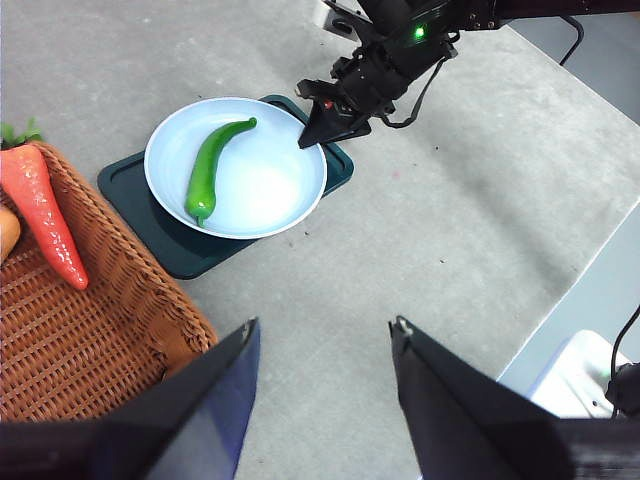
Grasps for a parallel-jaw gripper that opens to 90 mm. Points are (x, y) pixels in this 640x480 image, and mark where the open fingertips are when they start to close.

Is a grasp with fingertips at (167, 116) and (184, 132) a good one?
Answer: Yes

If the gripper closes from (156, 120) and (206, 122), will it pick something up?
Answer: No

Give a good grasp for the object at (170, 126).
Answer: [[166, 106], [208, 131]]

